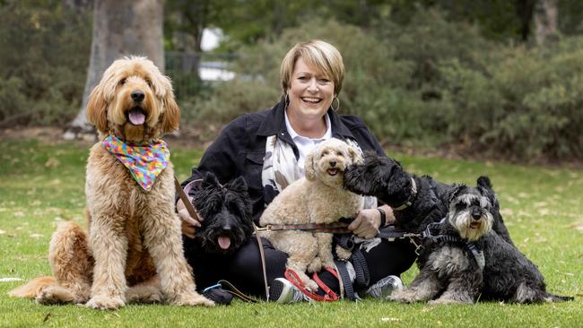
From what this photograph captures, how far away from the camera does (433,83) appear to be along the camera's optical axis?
18438 millimetres

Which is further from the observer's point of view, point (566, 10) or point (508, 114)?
point (566, 10)

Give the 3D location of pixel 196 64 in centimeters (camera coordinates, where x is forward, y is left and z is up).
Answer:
(1991, 249, 264)

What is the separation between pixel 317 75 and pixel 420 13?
1477 cm

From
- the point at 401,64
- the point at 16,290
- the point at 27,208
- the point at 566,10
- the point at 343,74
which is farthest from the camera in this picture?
the point at 566,10

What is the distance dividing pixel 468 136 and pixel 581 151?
8.06 ft

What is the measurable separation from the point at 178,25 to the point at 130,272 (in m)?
21.3

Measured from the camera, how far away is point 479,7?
77.8ft

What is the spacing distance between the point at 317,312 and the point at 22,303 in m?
1.82

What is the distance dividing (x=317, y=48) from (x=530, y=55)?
12671mm

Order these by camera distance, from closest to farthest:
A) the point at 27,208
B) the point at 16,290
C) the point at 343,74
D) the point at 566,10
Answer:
the point at 16,290
the point at 343,74
the point at 27,208
the point at 566,10

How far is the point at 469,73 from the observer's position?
53.7 feet

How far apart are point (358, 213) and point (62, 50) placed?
1449 centimetres

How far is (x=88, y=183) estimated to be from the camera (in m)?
4.60

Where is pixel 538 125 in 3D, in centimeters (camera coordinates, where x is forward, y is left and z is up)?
(1542, -505, 78)

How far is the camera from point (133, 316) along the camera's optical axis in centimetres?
436

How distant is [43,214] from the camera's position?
31.1ft

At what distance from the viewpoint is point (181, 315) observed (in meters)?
4.45

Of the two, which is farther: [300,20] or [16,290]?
[300,20]

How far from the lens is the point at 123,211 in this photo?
14.9 ft

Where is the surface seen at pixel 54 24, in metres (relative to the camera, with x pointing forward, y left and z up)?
(18.48, 5.81, 3.41)

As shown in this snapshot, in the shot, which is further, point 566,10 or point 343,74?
point 566,10

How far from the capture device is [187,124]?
17688 mm
